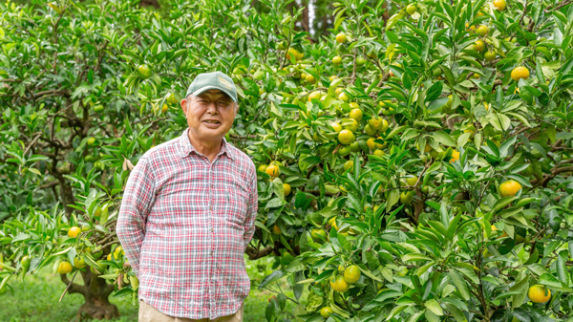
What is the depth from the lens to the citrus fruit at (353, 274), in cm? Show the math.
Opposite edges: (352, 264), (352, 284)
Physical span across the view ≈ 7.3 cm
Span in pixels = 284 - 264 = 20 px
Focal length ≈ 490 px
Distance = focal length * physical span / span in pixels = 490 * 7.3 / 20 = 178.8 cm
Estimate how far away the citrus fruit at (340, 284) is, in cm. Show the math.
Opposite edges: (330, 284), (349, 284)
Physical span across the view ≈ 7.4 cm
Span in pixels = 349 - 330 = 19 px
Distance = focal length * physical span / span in pixels = 490 * 7.4 / 19 = 190.8 cm
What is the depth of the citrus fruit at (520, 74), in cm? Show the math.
Opposite edges: (510, 73), (529, 73)
Physical span across the view ≈ 8.2 cm
Span in pixels = 529 - 510 = 19 px
Distance = focal length * physical span / span in pixels = 490 * 8.2 / 19 = 211.5 cm
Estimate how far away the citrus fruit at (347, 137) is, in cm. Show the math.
Opposite edges: (337, 136), (355, 136)
Physical span across the view ≈ 7.9 cm
Span in pixels = 355 - 337 = 18 px
Distance = focal length * physical span / span in pixels = 490 * 7.9 / 18 = 215.1 cm
